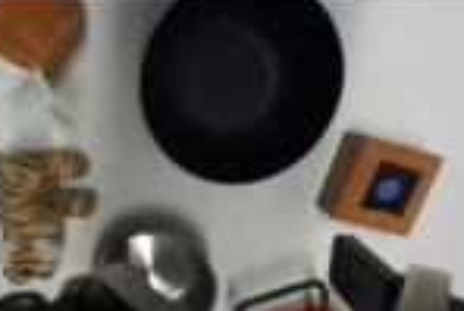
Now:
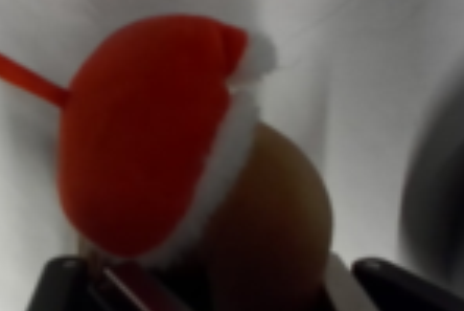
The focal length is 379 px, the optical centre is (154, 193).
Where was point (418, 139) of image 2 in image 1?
[145, 21]
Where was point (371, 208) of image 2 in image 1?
[122, 56]
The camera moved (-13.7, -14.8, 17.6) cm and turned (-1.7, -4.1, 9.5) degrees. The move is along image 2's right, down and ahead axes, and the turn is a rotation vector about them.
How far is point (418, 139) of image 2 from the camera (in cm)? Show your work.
In image 1: (145, 21)
Lens distortion: small
Without the rotation = (145, 21) rotated by (1.7, 4.1, -9.5) degrees = (143, 9)
Parallax in x = 143 - 418 = -275 px
Pixels from centre = 143 - 154 = -11 px
Depth = (focal length * move right - pixels from centre * move ahead) / parallax = (379 * (-13.7) - (-11) * 17.6) / (-275) = (-5192.3 - (-193.6)) / (-275) = -4998.7 / (-275) = 18.2 cm
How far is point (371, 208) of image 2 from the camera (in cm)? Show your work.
In image 1: (122, 56)
Lens distortion: small
Without the rotation = (122, 56) rotated by (1.7, 4.1, -9.5) degrees = (126, 49)
Parallax in x = 126 - 371 = -245 px
Pixels from centre = 126 - 154 = -28 px
Depth = (focal length * move right - pixels from centre * move ahead) / parallax = (379 * (-13.7) - (-28) * 17.6) / (-245) = (-5192.3 - (-492.8)) / (-245) = -4699.5 / (-245) = 19.2 cm
